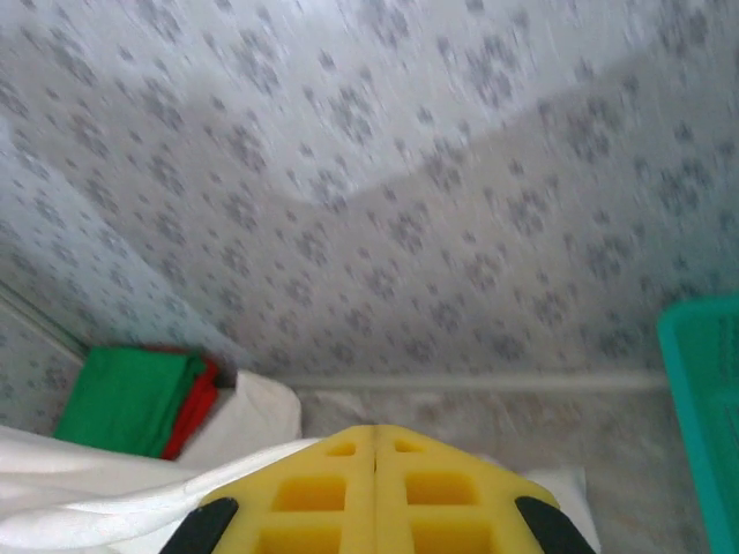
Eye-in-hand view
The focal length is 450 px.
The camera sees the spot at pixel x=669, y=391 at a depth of 18 in.
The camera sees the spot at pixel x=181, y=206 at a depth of 20 in.
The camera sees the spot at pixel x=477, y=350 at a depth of 22 in.
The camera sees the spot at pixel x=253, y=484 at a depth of 3 in.
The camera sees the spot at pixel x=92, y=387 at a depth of 30 in.
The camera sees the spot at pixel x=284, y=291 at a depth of 23 in.
